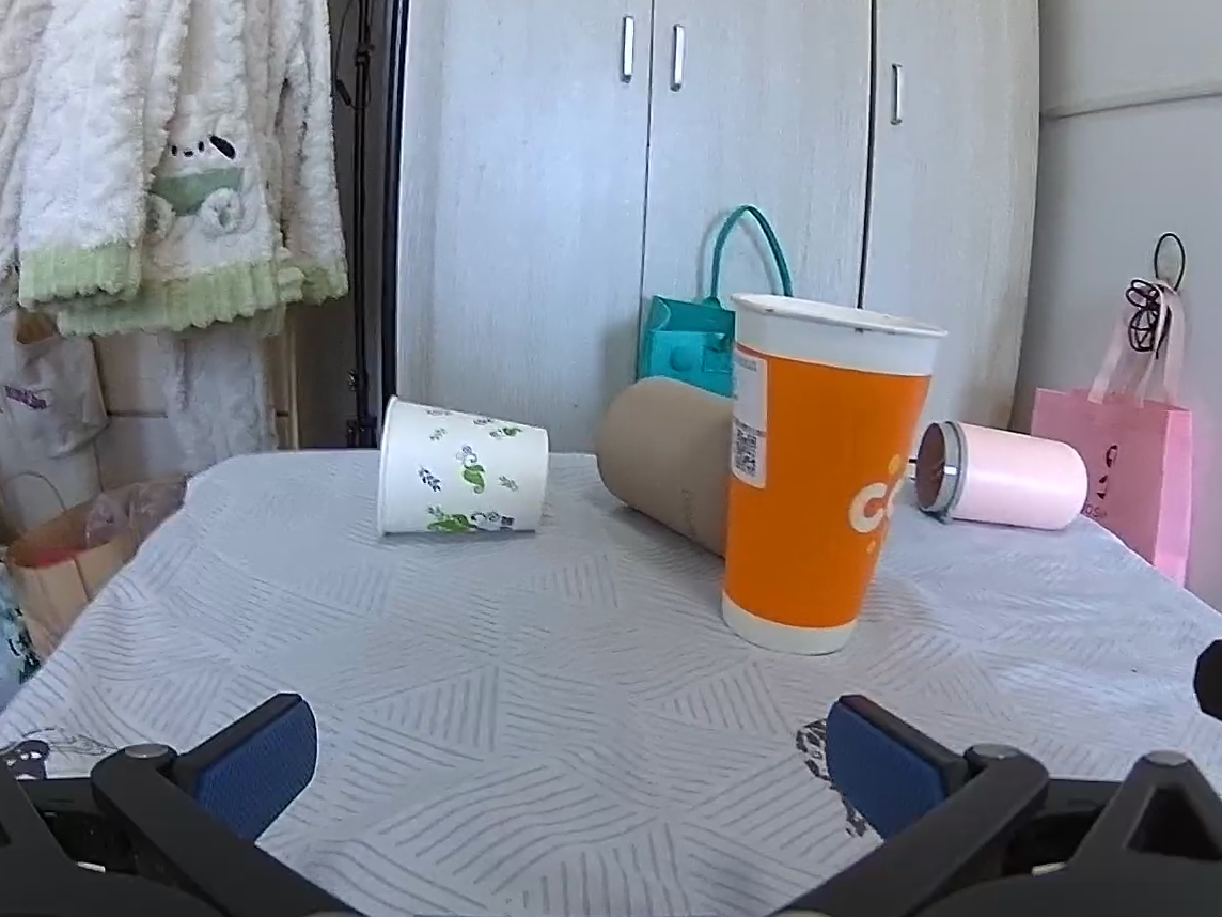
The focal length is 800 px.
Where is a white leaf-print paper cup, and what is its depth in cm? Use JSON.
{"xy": [454, 476], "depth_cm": 37.2}
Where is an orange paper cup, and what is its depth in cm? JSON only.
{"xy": [833, 384], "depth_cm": 26.3}
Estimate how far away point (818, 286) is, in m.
1.12
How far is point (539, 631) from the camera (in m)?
0.32
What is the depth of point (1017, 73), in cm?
102.8
